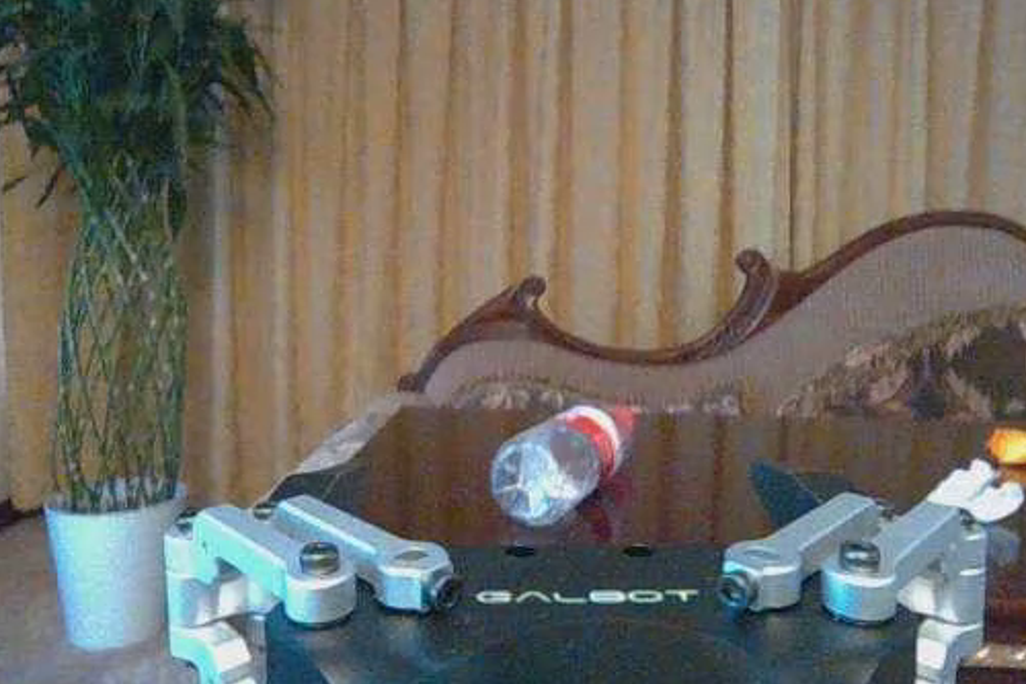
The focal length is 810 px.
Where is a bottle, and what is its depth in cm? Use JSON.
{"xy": [557, 461], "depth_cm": 56.0}
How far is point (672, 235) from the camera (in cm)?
260.3
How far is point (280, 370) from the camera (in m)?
2.649
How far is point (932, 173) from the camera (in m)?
2.550
